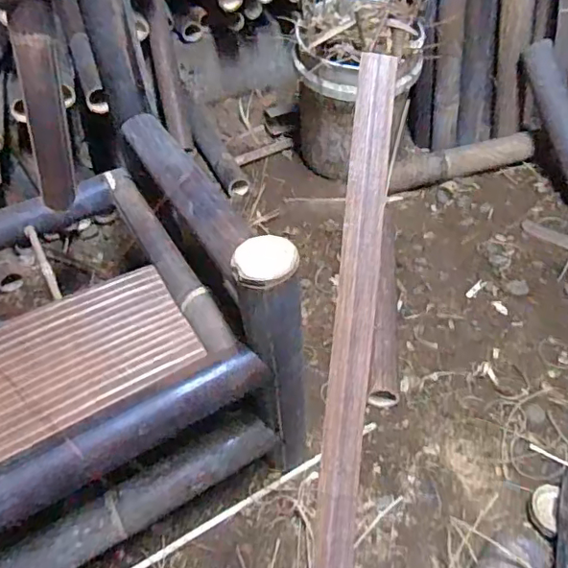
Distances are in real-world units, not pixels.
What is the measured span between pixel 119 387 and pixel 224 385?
0.420 ft

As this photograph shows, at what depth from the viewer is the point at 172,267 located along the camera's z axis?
2.580ft

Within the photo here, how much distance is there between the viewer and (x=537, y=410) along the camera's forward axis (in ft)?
3.108

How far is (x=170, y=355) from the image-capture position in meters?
0.710

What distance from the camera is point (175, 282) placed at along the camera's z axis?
0.767 meters

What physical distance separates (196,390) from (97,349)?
0.160 m

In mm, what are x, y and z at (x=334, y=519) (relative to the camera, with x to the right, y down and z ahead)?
(32, 141, 350)

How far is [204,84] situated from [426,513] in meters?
1.380

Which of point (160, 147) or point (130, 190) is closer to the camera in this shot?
point (160, 147)

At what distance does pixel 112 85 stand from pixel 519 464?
34.19 inches

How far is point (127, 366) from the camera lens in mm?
703

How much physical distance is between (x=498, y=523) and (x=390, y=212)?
720 millimetres

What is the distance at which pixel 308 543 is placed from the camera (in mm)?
839

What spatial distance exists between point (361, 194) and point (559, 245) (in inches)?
39.51

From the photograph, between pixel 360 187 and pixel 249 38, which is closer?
pixel 360 187

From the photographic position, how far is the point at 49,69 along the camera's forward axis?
757 mm

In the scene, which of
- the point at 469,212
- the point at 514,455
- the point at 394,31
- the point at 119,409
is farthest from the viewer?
the point at 469,212

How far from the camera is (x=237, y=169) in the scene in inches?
57.07

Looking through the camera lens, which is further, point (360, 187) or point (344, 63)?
point (344, 63)

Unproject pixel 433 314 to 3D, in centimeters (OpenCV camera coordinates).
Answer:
(31.1, 5.5, 112.2)

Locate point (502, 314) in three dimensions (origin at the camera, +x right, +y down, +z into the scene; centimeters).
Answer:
(45.2, 5.5, 111.1)

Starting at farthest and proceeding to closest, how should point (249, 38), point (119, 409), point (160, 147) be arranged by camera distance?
1. point (249, 38)
2. point (160, 147)
3. point (119, 409)

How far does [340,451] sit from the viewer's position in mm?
351
